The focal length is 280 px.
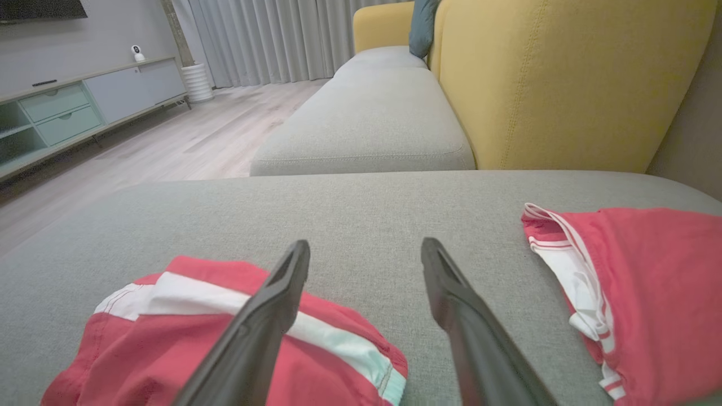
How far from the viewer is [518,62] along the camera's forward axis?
0.466m

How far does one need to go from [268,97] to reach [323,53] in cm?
105.1

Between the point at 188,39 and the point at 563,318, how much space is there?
4260mm

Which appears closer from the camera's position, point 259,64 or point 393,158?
point 393,158

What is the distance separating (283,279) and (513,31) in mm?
593

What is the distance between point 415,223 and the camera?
0.333m

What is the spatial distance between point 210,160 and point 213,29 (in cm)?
282.7

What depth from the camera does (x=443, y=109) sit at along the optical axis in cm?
82.2

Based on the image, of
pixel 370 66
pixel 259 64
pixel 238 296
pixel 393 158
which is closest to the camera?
pixel 238 296

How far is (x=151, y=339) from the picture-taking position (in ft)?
0.589

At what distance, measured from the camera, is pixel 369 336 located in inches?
6.97

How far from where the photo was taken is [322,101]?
97.3cm

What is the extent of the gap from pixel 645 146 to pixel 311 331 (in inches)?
26.64

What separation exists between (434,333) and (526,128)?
0.461 meters

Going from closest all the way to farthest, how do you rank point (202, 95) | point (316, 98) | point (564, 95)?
1. point (564, 95)
2. point (316, 98)
3. point (202, 95)

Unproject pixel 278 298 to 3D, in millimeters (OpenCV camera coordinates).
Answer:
(-24, 21, 80)

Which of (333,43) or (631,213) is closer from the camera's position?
(631,213)

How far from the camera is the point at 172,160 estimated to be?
5.503 feet

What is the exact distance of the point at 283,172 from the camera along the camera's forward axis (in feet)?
2.194

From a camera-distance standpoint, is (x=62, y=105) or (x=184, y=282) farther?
(x=62, y=105)

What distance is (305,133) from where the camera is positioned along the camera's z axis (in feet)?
2.362

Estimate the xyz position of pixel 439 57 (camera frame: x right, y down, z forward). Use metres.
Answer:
(0.403, -0.872, 1.425)

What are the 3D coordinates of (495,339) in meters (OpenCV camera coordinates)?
(0.032, 0.027, 0.065)
